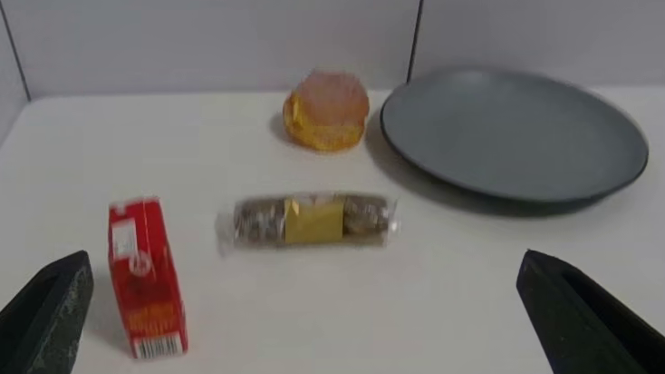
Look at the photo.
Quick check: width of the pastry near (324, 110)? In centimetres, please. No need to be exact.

8

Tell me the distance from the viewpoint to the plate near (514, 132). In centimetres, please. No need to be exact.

53

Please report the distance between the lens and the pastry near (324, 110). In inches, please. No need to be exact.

20

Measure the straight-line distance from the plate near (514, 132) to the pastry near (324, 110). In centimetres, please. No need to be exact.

18

